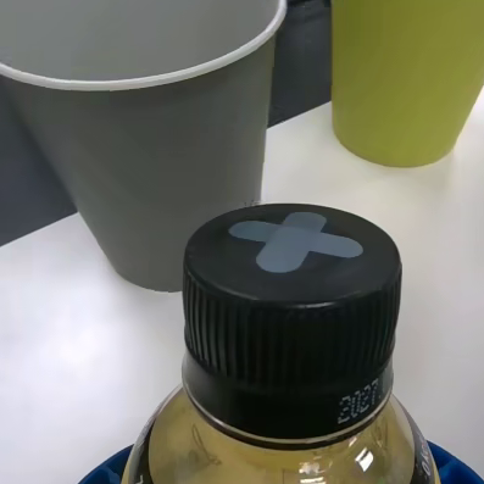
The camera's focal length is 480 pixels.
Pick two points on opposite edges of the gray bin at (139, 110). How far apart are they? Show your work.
Actual size ≈ 16.7 cm
Opposite edges: (20, 115), (267, 115)
Apparent size = 267 - 20 = 247 px
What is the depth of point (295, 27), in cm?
240.8
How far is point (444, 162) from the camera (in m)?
0.573
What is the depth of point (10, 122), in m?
1.748
